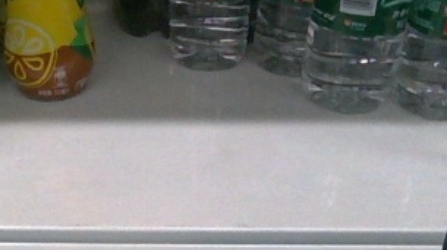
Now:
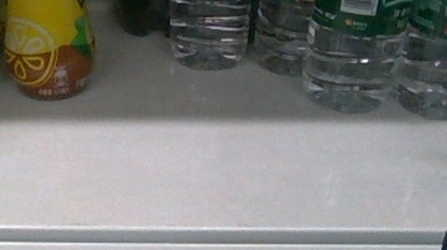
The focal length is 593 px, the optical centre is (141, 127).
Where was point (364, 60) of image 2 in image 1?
[363, 61]
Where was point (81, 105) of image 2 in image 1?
[81, 106]
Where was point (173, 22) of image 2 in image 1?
[173, 23]
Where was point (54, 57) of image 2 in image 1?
[54, 58]
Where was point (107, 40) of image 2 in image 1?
[107, 41]
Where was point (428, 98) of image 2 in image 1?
[428, 99]
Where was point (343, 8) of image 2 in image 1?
[342, 8]
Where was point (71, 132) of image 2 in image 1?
[70, 133]
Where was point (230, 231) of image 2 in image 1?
[229, 232]
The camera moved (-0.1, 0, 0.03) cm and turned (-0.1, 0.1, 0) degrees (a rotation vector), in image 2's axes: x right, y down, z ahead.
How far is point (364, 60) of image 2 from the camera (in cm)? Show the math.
In image 1: (363, 61)
Lens distortion: small
Without the rotation = (363, 61) rotated by (0.1, -0.1, 0) degrees = (362, 60)
Parallax in x = 362 - 364 = -2 px, too small to triangulate
Depth ~ 40.3 cm
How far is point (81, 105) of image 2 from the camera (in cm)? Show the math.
In image 1: (81, 106)
Lens distortion: small
Without the rotation = (81, 106) rotated by (0.1, -0.1, 0) degrees = (80, 105)
Parallax in x = 80 - 81 = -1 px, too small to triangulate
Depth ~ 43.5 cm
